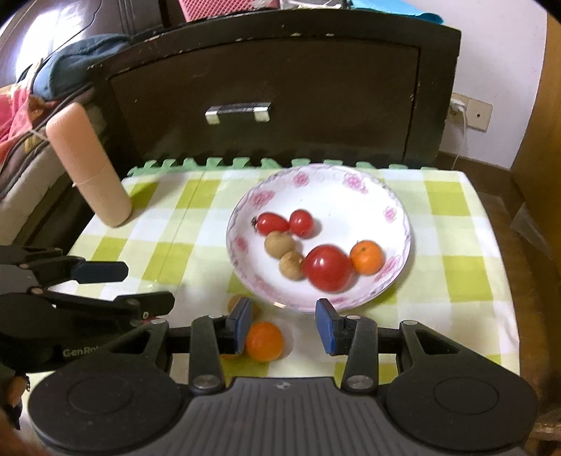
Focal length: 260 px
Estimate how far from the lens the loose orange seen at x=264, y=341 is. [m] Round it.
The loose orange seen at x=264, y=341 sits about 0.20 m away.
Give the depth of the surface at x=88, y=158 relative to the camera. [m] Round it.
I'd say 0.25 m.
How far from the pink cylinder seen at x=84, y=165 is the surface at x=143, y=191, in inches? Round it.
Looks like 5 in.
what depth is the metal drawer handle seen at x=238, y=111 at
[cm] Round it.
31 cm or so.
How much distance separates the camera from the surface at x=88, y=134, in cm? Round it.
The camera is 24 cm from the surface at x=88, y=134.
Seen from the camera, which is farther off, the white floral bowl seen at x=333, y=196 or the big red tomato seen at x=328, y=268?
The more distant is the white floral bowl.
